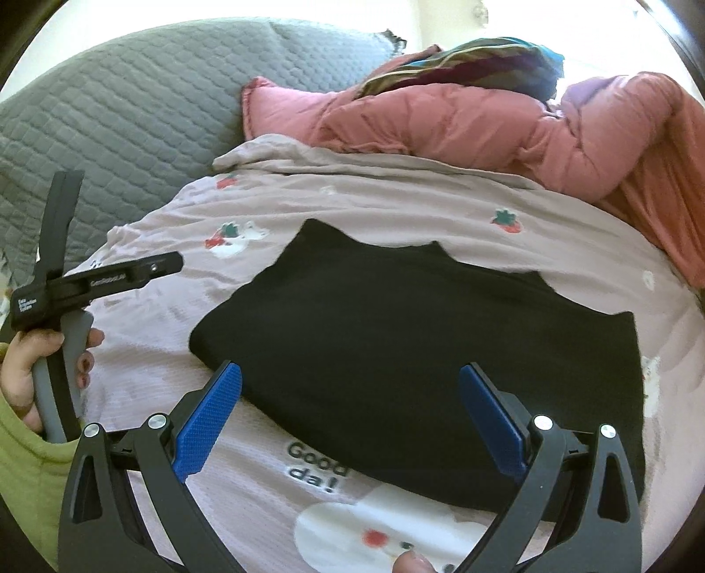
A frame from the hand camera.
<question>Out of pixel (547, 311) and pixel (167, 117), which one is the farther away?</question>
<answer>pixel (167, 117)</answer>
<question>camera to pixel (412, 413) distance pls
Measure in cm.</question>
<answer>15.8 centimetres</answer>
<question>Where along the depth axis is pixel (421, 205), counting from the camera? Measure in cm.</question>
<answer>39.9 centimetres</answer>
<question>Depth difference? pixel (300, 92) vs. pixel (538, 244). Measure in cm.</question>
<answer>37.9 centimetres</answer>
